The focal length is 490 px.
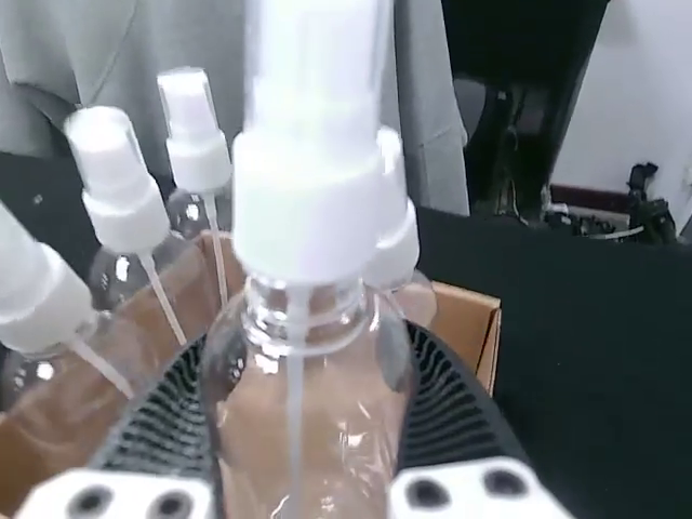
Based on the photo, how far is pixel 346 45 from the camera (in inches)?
2.60

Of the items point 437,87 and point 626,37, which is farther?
point 626,37

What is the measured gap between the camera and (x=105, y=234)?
16.3 cm

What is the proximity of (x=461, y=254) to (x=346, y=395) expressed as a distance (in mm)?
232

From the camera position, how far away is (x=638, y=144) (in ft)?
3.87

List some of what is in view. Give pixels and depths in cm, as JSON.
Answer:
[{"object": "capped bottle", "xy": [305, 403], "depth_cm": 9.8}, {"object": "box", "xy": [467, 316], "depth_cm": 22.2}]

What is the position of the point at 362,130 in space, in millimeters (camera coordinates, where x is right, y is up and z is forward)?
(3, 19, 74)

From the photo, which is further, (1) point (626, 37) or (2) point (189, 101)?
(1) point (626, 37)

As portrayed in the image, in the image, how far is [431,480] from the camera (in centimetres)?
8.0

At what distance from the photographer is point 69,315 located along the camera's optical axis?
12.7cm

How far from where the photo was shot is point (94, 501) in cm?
7.5

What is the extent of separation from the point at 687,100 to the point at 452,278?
1.13m

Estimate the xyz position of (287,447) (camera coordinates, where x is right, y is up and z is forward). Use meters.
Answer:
(-0.011, -0.039, 0.101)

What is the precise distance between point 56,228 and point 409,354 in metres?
0.34

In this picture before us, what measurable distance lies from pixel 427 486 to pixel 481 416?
0.059 feet

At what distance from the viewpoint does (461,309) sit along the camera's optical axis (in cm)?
22.2

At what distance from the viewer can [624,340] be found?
0.25m

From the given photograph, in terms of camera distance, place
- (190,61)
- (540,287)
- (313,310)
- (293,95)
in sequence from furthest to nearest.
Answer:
(190,61), (540,287), (313,310), (293,95)
